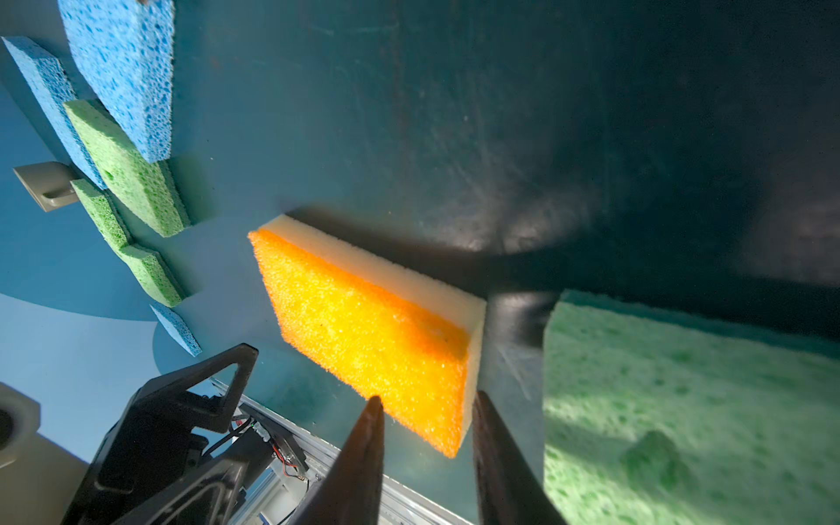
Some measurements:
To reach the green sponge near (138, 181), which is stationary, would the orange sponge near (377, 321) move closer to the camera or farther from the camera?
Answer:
Farther
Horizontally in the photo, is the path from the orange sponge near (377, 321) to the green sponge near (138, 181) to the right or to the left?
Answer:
Left
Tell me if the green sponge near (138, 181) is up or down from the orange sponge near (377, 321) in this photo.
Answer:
Up
